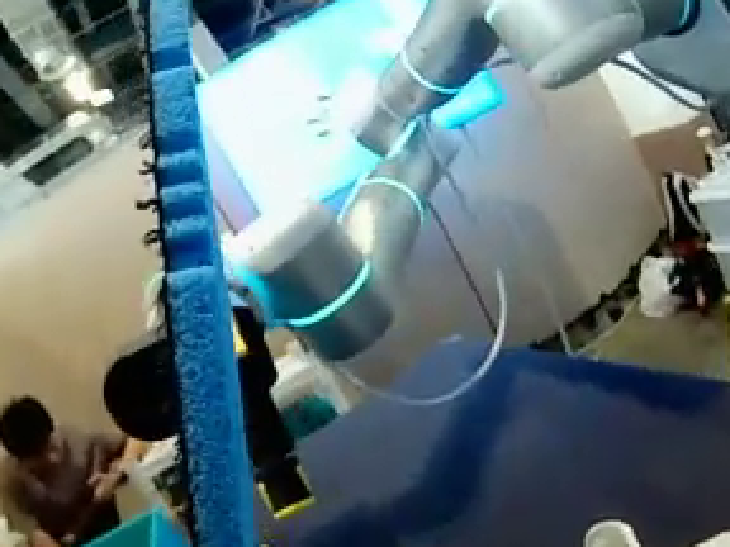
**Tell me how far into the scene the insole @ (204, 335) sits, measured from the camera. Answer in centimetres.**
Approximately 6.5cm

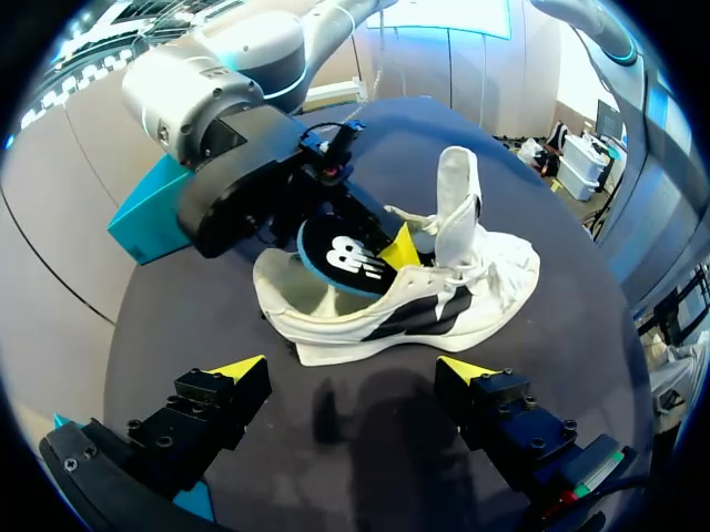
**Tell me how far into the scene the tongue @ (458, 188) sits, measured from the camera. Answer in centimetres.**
Approximately 14.0cm

